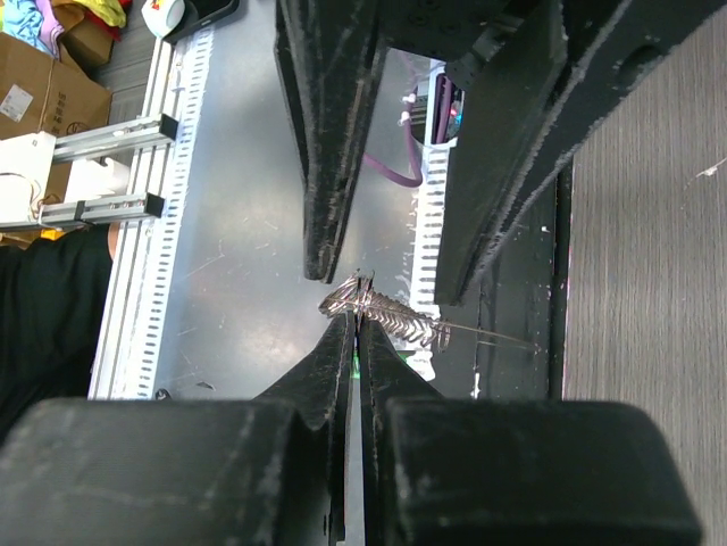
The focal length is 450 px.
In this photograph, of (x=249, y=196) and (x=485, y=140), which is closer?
(x=485, y=140)

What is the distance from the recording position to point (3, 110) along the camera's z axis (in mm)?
1713

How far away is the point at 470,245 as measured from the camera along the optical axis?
4.92 inches

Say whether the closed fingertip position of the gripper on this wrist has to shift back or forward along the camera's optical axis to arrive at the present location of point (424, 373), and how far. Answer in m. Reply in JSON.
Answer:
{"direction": "forward", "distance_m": 0.263}

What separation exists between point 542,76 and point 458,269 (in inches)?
2.18

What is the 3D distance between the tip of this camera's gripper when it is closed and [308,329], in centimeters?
33.6

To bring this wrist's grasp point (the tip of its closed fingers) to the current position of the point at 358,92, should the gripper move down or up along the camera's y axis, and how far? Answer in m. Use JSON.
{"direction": "up", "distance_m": 0.055}

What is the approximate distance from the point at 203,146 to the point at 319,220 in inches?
21.82

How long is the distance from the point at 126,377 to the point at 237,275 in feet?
0.715

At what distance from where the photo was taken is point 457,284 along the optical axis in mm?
133

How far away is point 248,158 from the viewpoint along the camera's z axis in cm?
56.2

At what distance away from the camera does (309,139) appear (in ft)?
0.328

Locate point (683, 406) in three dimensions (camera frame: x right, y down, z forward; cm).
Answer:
(23.6, 9.9, 32.6)

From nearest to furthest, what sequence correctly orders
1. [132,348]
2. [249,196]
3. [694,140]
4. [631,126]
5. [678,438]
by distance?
1. [678,438]
2. [694,140]
3. [631,126]
4. [249,196]
5. [132,348]

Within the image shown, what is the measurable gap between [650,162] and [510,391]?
0.735 feet

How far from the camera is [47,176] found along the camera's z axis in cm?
69.5

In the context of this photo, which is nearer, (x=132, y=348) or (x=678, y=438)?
(x=678, y=438)

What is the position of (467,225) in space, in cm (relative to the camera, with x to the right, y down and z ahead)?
(2.9, -1.3, 12.8)

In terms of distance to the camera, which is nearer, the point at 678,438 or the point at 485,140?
the point at 485,140

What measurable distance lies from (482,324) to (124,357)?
47.5 centimetres

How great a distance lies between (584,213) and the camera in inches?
14.97

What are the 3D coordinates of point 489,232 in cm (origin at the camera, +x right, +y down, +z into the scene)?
(3.3, -1.1, 11.9)

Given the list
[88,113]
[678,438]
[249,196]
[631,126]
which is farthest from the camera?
[88,113]

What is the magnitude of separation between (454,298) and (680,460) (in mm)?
305

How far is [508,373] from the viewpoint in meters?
0.384

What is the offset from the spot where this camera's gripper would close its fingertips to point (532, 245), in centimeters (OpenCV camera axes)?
(15.1, -4.2, 24.4)

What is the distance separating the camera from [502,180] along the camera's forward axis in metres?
0.111
